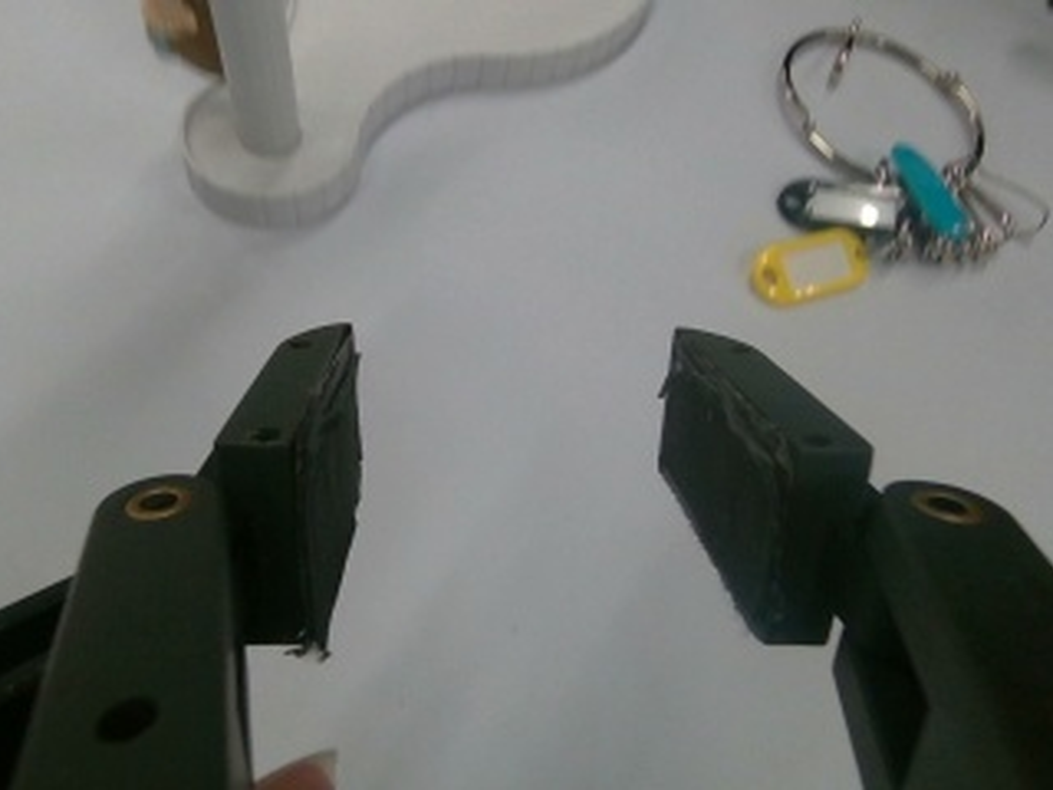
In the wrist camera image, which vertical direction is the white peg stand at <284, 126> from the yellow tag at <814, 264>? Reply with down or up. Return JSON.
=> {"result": "up"}
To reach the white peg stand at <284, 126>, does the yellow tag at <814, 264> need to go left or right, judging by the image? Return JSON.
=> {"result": "left"}
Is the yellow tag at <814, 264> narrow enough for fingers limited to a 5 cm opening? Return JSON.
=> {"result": true}
